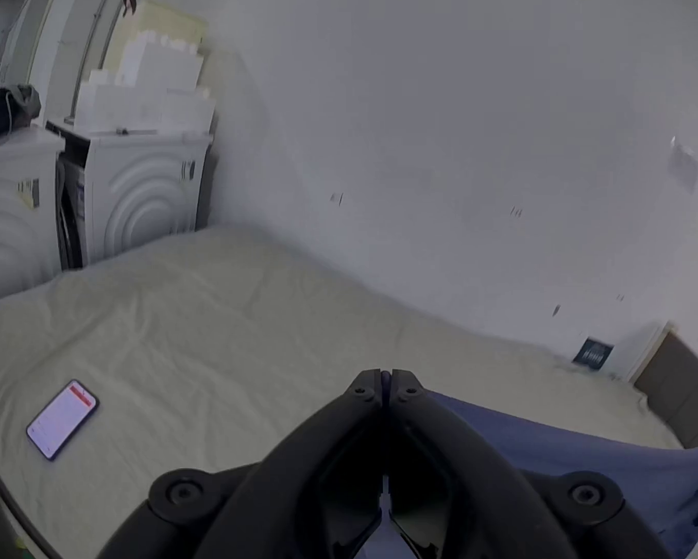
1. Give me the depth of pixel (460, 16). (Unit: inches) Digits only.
27.5
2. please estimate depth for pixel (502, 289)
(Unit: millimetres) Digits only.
1011
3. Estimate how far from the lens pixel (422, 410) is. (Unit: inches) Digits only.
3.2
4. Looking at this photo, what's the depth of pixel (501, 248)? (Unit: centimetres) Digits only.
96.1
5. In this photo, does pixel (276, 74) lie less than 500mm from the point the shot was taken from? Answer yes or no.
no
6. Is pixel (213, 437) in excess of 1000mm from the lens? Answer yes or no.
no
